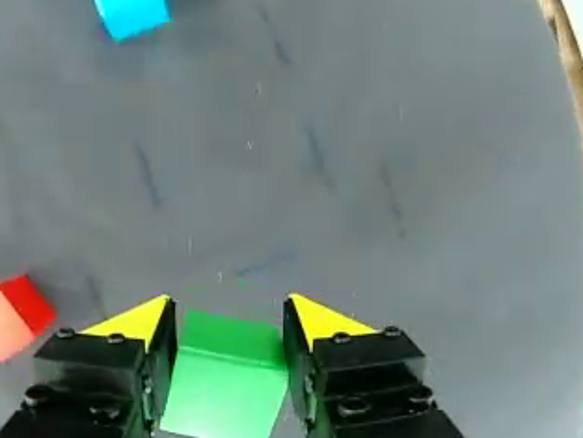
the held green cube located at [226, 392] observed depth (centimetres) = 9.2
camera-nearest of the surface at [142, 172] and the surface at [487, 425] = surface at [142, 172]
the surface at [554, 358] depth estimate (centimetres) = 24.4
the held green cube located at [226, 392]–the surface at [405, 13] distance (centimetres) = 20.6
